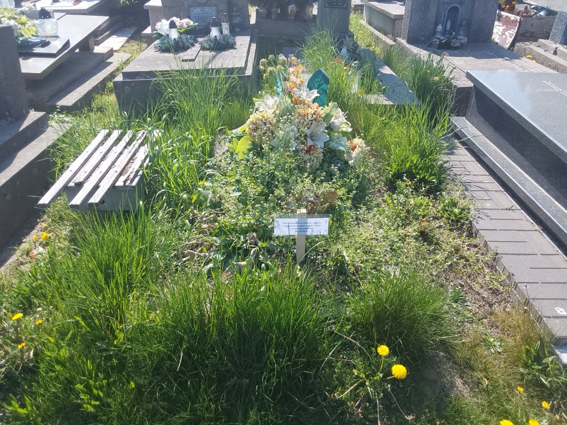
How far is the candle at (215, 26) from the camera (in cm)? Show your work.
Endpoints: (213, 17), (214, 37)
Actual size ≈ 19.5 cm
Size in the image = √((214 − 213)² + (37 − 17)²) = 20 px
Focal length ≈ 460 px
Depth = focal length × actual size ÷ size in the image = 460 × 19.5 ÷ 20 = 448.5 cm
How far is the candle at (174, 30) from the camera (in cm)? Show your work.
Endpoints: (170, 19), (175, 39)
Actual size ≈ 20.5 cm
Size in the image = √((175 − 170)² + (39 − 19)²) = 21 px
Depth = focal length × actual size ÷ size in the image = 460 × 20.5 ÷ 21 = 449.0 cm
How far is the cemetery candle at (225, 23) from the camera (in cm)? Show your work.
Endpoints: (224, 12), (226, 34)
Actual size ≈ 22.5 cm
Size in the image = √((226 − 224)² + (34 − 12)²) = 22 px
Depth = focal length × actual size ÷ size in the image = 460 × 22.5 ÷ 22 = 470.5 cm
